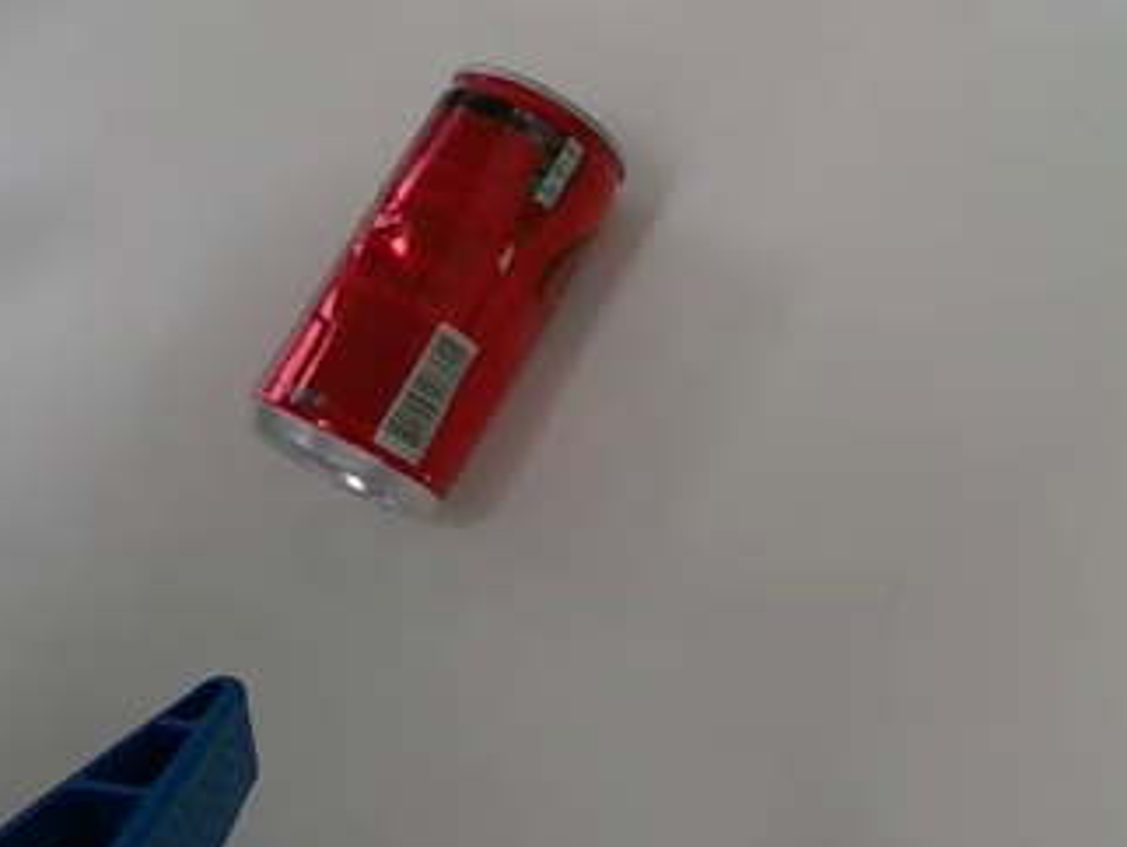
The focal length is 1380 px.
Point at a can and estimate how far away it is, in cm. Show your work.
Pixel: (439, 281)
Endpoints: (333, 474), (562, 102)
Span in the image = sqrt((562 - 333)^2 + (474 - 102)^2) = 437 px
True span: about 10.6 cm
Depth = focal length * true span / span in the image = 1380 * 10.6 / 437 = 33.5 cm
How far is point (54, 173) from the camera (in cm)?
41.0
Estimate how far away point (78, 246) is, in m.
0.40
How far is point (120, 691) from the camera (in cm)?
34.4
